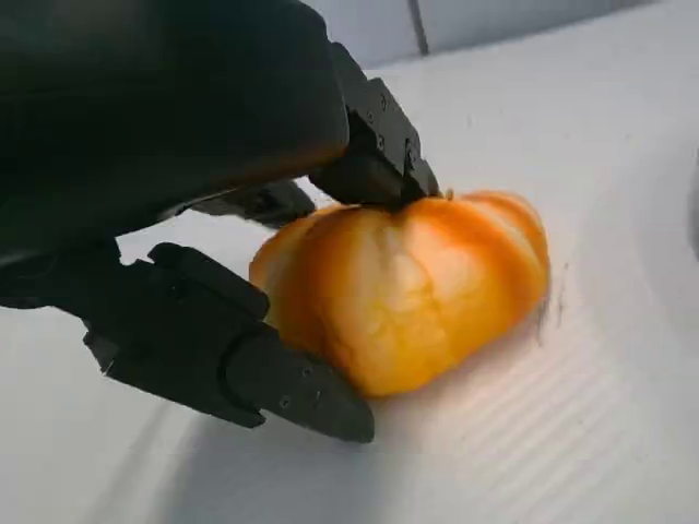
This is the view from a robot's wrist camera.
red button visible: N
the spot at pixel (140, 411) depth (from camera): 187mm
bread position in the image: (414, 288)
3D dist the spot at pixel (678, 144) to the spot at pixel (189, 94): 226mm
